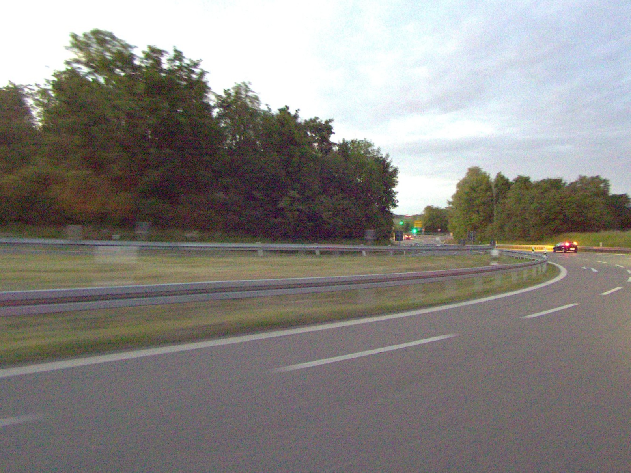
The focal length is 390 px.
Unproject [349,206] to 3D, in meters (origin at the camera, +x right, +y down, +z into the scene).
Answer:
(3.34, -2.83, 38.30)

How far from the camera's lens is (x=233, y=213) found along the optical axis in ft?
102

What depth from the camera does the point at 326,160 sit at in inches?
1622

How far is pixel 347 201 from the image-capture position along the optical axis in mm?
38105

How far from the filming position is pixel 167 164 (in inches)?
1105

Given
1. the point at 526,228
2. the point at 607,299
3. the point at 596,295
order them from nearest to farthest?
the point at 607,299 < the point at 596,295 < the point at 526,228

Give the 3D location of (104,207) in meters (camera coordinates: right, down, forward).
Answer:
(-14.86, -1.93, 27.16)

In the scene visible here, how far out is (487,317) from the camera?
830cm

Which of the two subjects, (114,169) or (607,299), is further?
(114,169)

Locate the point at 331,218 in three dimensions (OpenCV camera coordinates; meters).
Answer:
(1.56, -1.68, 37.48)

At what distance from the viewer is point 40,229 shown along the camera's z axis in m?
25.5

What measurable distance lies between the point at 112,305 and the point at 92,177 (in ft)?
83.6

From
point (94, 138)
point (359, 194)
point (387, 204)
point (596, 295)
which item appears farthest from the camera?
point (387, 204)

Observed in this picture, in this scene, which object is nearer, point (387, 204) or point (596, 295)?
point (596, 295)

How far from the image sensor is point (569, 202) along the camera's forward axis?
229 feet

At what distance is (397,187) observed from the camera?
50.7 meters

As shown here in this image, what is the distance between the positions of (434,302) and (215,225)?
22334 mm

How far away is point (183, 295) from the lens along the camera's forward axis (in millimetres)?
6246

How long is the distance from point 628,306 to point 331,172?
33.2 meters

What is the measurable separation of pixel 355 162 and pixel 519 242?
177 ft

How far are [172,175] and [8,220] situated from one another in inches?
434

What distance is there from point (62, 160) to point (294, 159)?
61.6ft
